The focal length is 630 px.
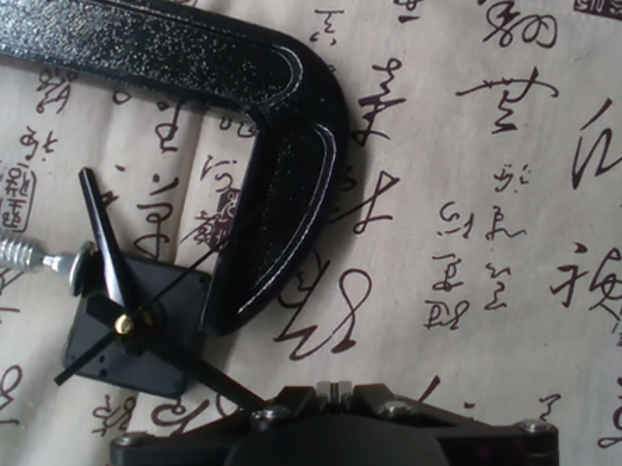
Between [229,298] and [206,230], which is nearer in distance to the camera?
[229,298]

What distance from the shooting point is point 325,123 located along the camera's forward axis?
0.917ft

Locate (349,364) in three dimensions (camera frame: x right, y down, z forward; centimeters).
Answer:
(1.7, 5.9, 28.4)

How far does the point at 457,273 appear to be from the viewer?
0.282 m

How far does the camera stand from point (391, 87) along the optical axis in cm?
29.1

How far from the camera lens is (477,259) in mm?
282

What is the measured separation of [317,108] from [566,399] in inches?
6.71

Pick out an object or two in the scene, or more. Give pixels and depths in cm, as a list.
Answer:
- small black clock movement [146, 358]: 27.2 cm

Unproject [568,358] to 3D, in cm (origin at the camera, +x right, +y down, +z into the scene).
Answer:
(11.5, 5.6, 27.9)

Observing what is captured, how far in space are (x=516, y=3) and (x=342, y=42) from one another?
0.271ft

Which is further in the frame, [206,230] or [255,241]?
[206,230]

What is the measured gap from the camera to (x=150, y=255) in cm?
29.2

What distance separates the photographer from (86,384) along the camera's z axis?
0.950 feet

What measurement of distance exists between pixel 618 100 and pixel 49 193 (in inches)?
10.41

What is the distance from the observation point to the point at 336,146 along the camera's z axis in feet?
0.912

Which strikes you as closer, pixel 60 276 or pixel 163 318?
pixel 163 318

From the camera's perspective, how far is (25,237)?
279 millimetres

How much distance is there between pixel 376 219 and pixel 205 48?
4.28 inches
